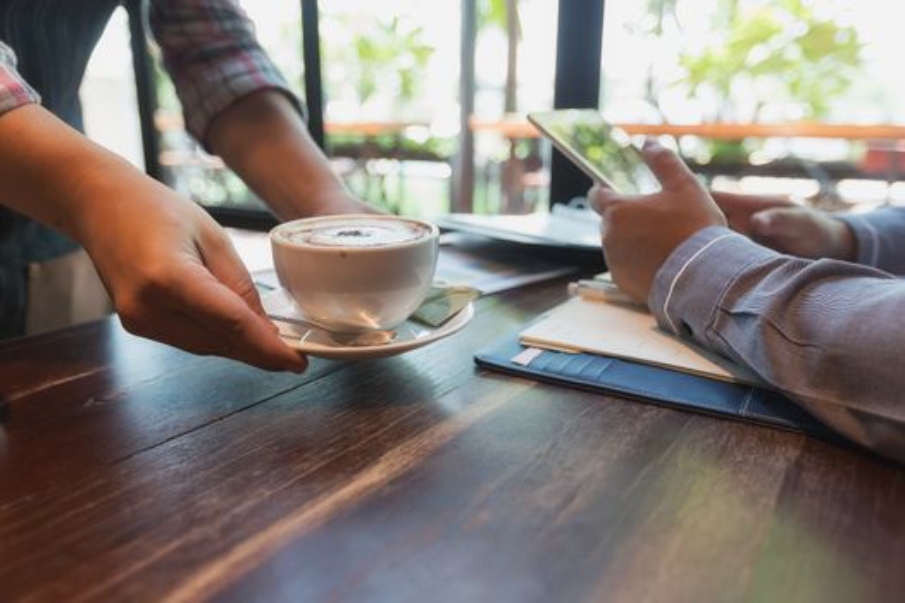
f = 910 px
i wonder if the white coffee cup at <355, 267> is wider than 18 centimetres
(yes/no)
No
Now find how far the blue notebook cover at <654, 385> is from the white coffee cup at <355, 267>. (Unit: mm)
203 millimetres
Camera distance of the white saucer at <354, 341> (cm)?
59.2 centimetres
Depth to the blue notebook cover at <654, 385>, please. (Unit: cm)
57.8 centimetres
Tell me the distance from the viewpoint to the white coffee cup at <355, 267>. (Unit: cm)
54.4 centimetres
